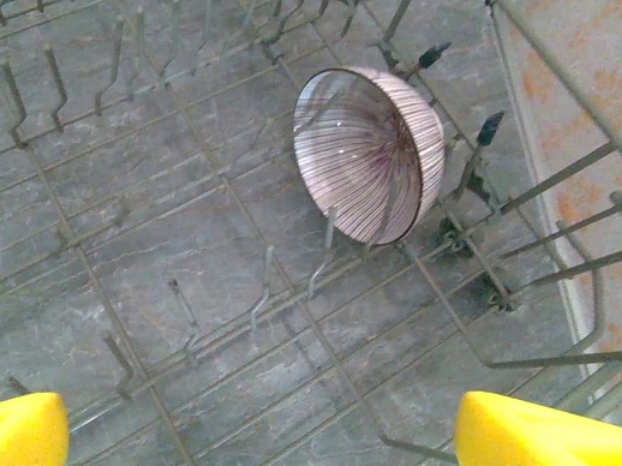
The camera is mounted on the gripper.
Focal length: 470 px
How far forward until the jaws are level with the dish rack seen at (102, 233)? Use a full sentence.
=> The dish rack seen at (102, 233) lies ahead of the gripper tips, along the gripper axis, by 245 millimeters.
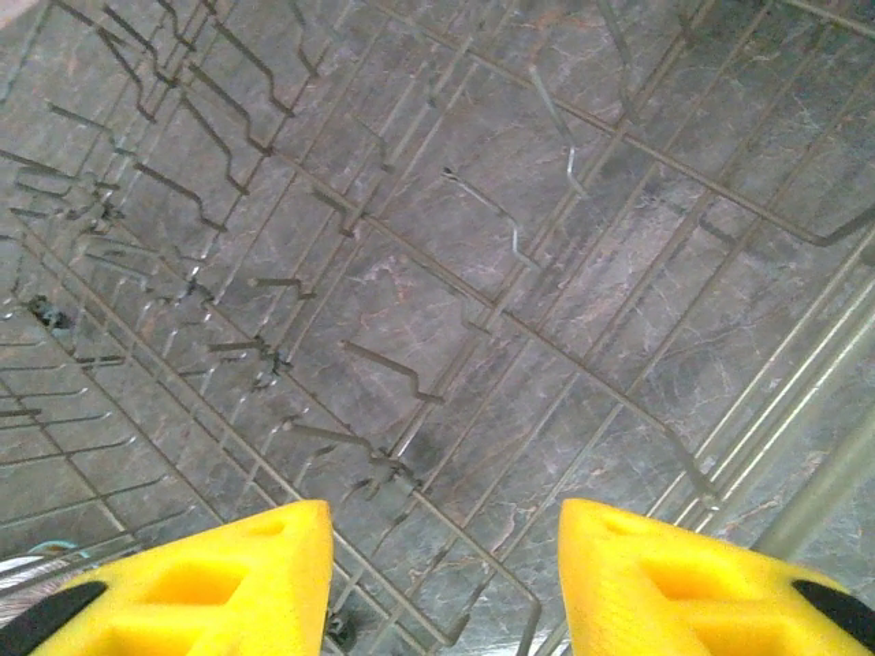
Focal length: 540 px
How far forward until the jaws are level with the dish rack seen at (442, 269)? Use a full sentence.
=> The dish rack seen at (442, 269) lies ahead of the gripper tips, along the gripper axis, by 224 millimeters.
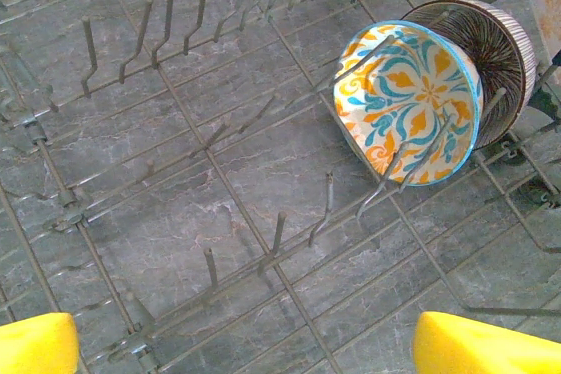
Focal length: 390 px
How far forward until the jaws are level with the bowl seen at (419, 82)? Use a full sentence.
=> The bowl seen at (419, 82) lies ahead of the gripper tips, along the gripper axis, by 242 millimeters.
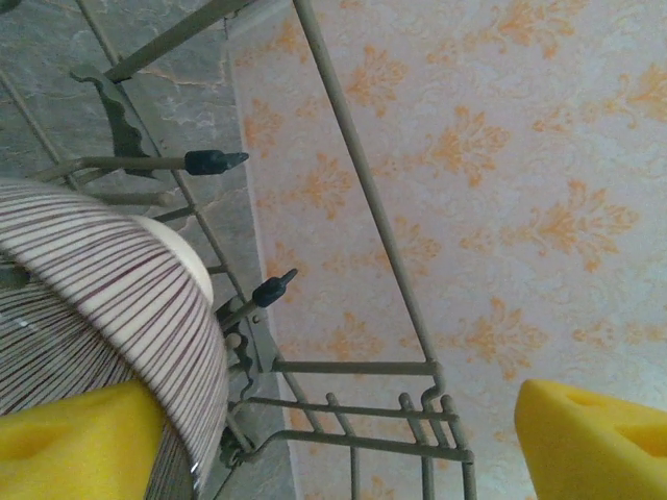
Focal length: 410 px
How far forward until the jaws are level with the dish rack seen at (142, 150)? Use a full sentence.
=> The dish rack seen at (142, 150) lies ahead of the gripper tips, along the gripper axis, by 86 millimeters.
